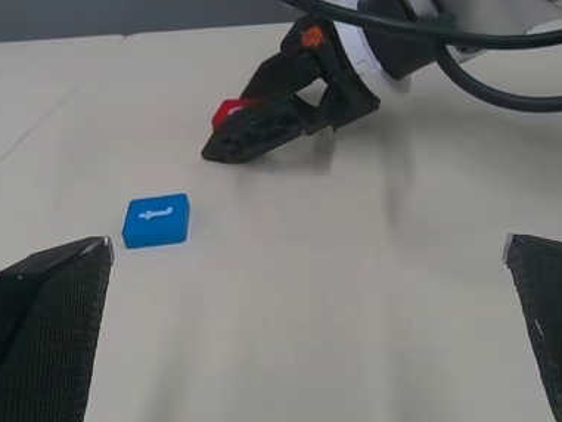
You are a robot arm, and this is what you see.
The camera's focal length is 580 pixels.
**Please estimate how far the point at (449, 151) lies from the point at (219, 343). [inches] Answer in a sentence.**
The vector from the point at (449, 151) to the point at (219, 343) has a length of 7 in.

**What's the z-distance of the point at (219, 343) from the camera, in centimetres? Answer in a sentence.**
In this image, the depth of the point at (219, 343) is roughly 24 cm.

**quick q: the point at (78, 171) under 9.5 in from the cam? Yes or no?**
No

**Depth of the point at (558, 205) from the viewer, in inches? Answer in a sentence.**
From where the picture was taken, the point at (558, 205) is about 11 in away.

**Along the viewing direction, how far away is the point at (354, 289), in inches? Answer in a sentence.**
The camera sees the point at (354, 289) at a depth of 10 in.

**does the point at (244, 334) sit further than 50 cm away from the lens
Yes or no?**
No

